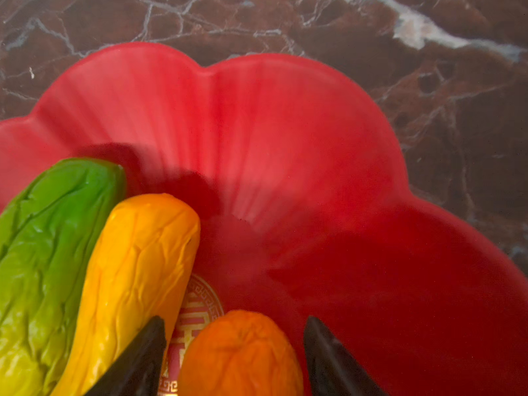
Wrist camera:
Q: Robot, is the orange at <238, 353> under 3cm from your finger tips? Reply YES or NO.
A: YES
